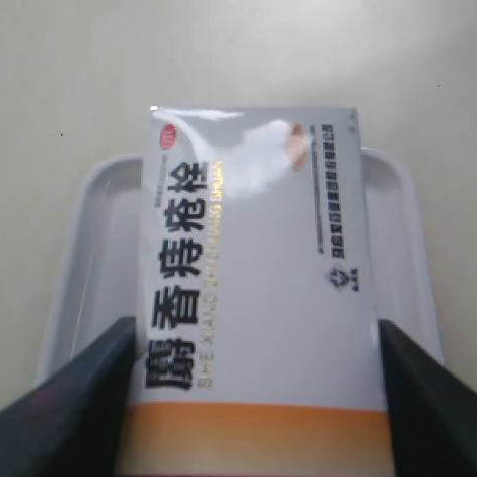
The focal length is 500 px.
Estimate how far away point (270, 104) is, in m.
0.326
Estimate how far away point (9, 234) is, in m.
0.295
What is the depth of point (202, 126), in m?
0.119
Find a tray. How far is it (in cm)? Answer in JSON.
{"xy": [95, 245], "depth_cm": 28.4}
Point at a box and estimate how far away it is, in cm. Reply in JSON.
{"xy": [257, 305], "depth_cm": 10.1}
